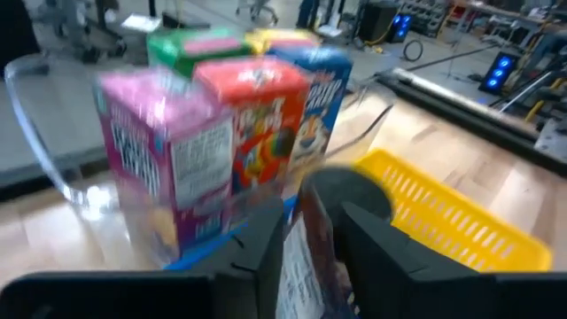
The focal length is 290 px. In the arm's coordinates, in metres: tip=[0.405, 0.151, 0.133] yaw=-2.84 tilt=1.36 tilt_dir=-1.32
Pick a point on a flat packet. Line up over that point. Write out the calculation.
Flat packet: at (297, 266)
Spot straight below the gripper: (311, 215)
Gap right in the picture: about -0.001 m
Gap up in the picture: about -0.009 m
Picture right, in the arm's axes = (cos(yaw), sin(yaw)) = (cos(-2.84), sin(-2.84)) = (-0.955, -0.297)
Picture up, in the arm's axes = (-sin(yaw), cos(yaw)) = (0.297, -0.955)
Move = gap right * picture right + gap up * picture up = -0.001 * (-0.955, -0.297) + (-0.009) * (0.297, -0.955) = (-0.002, 0.009) m
New position = tip + move = (0.405, 0.151) + (-0.002, 0.009) = (0.403, 0.160) m
Distance to move = sqrt((-0.002)^2 + 0.009^2) = 0.009 m
Lined up already (within 0.02 m)? 0.009 < 0.02, so yes
